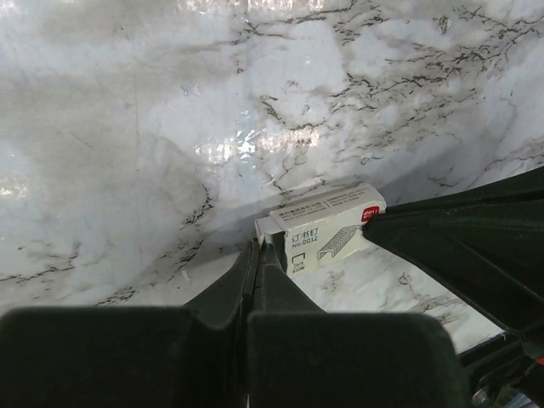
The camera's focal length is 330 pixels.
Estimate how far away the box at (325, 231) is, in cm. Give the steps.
Real size ≈ 3.3 cm
Endpoints: (313, 197), (335, 260)
Size in the image = √((335 - 313)² + (260 - 197)²) = 67 px
Distance from the camera = focal length × real size / size in the image = 330 × 3.3 / 67 = 16.3 cm
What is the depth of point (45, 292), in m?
0.128
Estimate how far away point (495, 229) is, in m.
0.132
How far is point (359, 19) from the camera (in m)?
0.133
